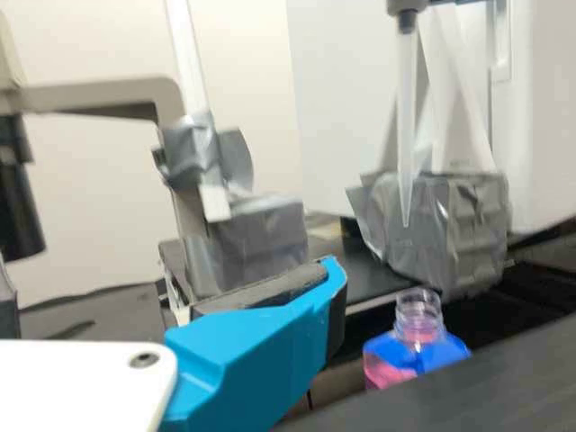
Q: Tell me which of the point at column 38, row 241 and the point at column 564, row 149 sits nearer to the lens.
A: the point at column 38, row 241
Q: Who's farther from the camera here, the point at column 40, row 33 or the point at column 450, row 78?
A: the point at column 40, row 33
Q: Which has the lower depth value, the point at column 302, row 228 or the point at column 253, row 97?
A: the point at column 302, row 228
Q: For this image, is the point at column 161, row 60 less than 2000 millimeters away from the camera?
A: yes
Q: How far from the point at column 38, row 241 is the point at column 450, row 78?
A: 414 millimeters
